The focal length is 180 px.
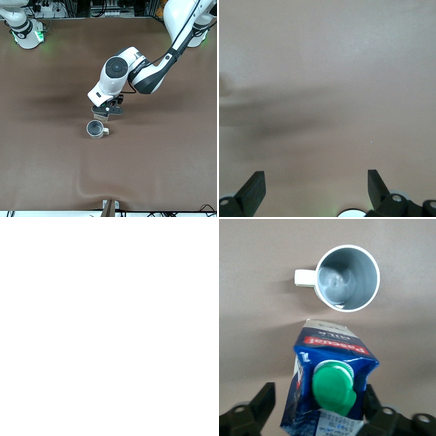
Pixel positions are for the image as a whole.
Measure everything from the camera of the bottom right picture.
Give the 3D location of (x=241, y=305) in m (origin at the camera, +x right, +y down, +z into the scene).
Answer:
(-0.145, -0.038, 0.296)

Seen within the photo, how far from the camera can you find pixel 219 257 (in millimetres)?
279

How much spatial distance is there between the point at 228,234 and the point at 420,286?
13.35 inches

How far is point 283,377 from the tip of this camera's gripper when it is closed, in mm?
184

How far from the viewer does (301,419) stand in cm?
13.7

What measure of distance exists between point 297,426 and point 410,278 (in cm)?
30.7

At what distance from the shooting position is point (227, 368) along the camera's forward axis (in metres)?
0.313

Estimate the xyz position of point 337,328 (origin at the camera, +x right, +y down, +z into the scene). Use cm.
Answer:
(1.6, 0.1, 27.3)

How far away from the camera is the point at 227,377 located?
31.7 centimetres

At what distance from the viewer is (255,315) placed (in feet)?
0.990

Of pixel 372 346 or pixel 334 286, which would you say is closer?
pixel 334 286

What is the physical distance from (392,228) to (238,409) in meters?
0.340

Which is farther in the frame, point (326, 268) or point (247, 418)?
point (326, 268)

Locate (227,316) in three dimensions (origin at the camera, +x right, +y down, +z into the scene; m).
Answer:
(-0.169, -0.019, 0.297)

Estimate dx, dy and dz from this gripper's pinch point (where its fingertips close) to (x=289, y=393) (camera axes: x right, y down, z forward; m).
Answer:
(-0.028, -0.001, 0.004)

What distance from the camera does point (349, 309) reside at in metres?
0.223

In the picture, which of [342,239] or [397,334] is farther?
[397,334]

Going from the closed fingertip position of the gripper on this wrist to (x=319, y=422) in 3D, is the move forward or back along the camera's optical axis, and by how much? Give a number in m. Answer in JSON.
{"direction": "back", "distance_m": 0.025}

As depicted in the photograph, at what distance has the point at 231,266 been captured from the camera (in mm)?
283

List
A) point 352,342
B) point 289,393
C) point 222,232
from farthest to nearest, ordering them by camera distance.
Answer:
1. point 222,232
2. point 352,342
3. point 289,393

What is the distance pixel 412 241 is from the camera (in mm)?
310

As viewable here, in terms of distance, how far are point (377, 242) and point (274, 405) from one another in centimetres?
29.5

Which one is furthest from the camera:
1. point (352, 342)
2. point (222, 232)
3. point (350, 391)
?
point (222, 232)

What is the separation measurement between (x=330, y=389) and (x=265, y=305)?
0.718 feet

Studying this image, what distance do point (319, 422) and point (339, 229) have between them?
28.6 centimetres

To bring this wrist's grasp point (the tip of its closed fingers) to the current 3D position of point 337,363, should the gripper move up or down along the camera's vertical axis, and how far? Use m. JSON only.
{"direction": "up", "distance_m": 0.037}

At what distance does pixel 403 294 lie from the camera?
326mm
